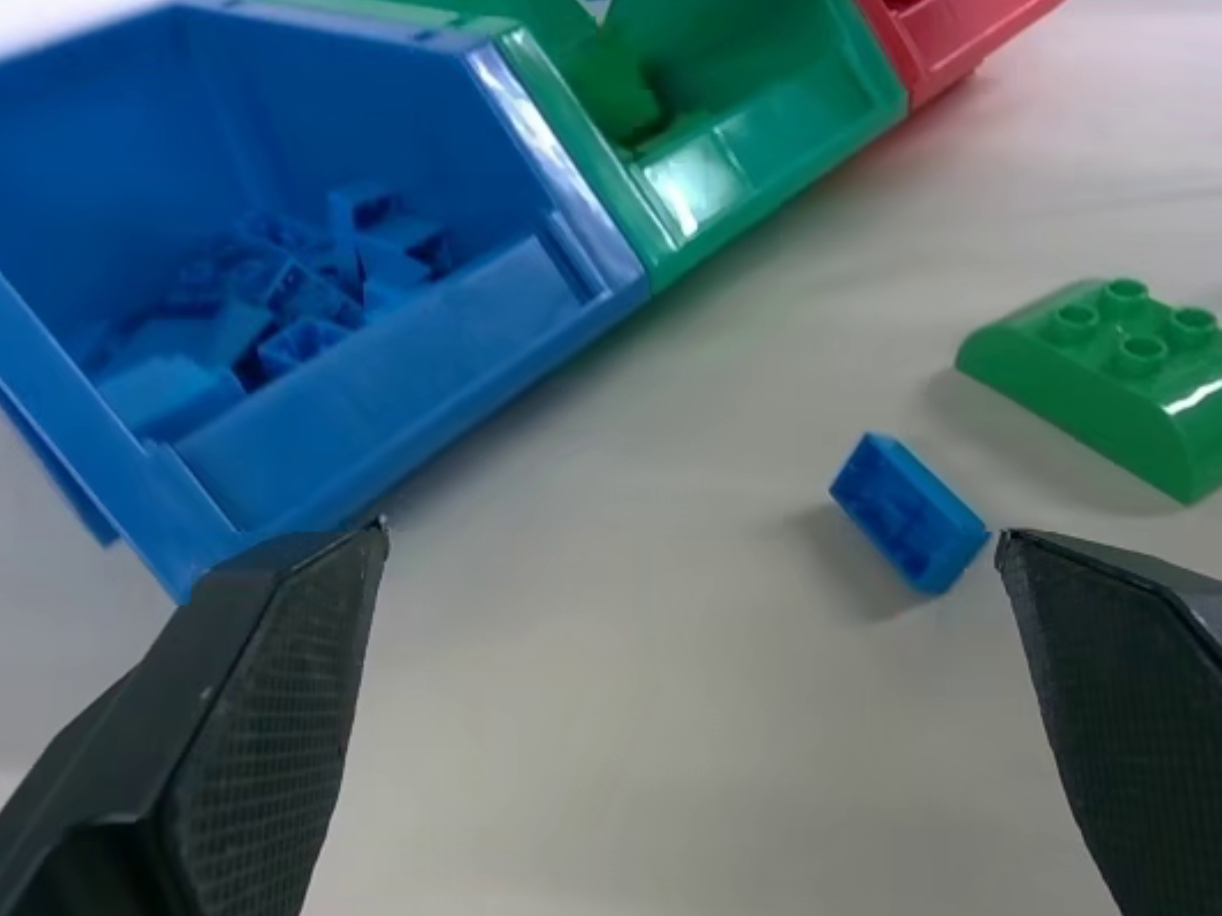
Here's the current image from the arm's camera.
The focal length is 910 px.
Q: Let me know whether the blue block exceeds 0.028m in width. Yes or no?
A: No
